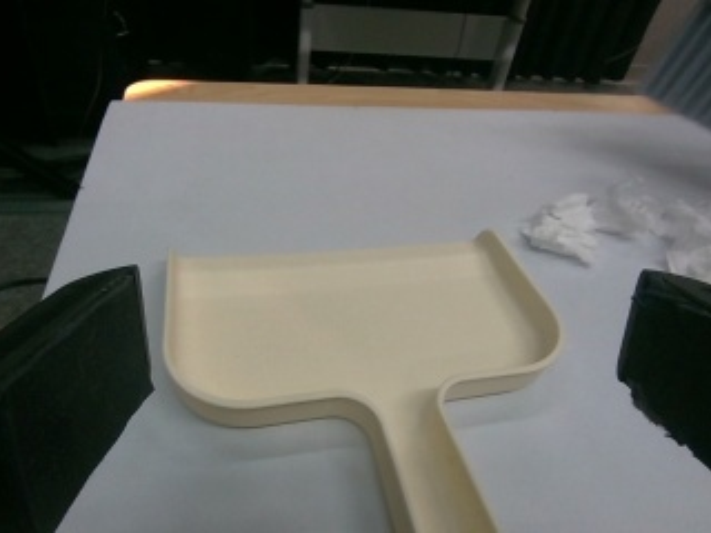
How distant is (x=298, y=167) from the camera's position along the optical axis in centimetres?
32.9

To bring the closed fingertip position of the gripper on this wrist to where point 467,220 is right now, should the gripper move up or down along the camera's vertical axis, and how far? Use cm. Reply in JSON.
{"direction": "up", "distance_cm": 3.5}

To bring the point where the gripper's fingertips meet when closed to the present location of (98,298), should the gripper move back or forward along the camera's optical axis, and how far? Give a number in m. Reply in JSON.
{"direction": "back", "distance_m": 0.040}

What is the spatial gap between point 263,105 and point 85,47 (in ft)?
3.448

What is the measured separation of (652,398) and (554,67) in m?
2.525

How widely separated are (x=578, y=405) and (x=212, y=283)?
177 mm

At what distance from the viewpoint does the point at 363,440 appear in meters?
0.186

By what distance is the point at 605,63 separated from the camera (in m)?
2.276

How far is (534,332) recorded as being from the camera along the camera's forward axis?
0.237 meters

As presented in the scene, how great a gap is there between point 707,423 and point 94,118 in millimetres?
1509

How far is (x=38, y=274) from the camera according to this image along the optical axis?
103.6 cm

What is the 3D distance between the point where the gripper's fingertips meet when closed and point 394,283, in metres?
0.141

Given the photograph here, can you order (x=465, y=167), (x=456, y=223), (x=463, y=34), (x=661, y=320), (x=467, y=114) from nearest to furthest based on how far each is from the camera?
(x=661, y=320) → (x=456, y=223) → (x=465, y=167) → (x=467, y=114) → (x=463, y=34)

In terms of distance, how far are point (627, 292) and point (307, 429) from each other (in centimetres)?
20.0

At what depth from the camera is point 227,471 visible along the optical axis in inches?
6.66

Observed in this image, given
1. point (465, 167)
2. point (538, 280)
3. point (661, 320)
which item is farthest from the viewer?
point (465, 167)

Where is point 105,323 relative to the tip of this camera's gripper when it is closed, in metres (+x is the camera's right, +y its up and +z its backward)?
(-0.045, -0.002, 0.039)

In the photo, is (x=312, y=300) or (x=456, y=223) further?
(x=456, y=223)

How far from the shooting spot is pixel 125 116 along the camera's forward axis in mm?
353

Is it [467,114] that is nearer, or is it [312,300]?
[312,300]

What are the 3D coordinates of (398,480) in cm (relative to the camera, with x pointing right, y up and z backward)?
(1.4, -7.2, -16.2)

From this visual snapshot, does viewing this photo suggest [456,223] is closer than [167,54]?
Yes

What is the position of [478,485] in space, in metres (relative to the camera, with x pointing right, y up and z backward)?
(0.042, -0.075, -0.165)

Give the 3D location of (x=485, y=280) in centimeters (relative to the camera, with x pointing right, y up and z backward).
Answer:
(7.1, -0.8, -26.6)

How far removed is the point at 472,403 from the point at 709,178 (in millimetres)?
337

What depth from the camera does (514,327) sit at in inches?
9.51

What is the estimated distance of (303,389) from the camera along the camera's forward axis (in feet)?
0.647
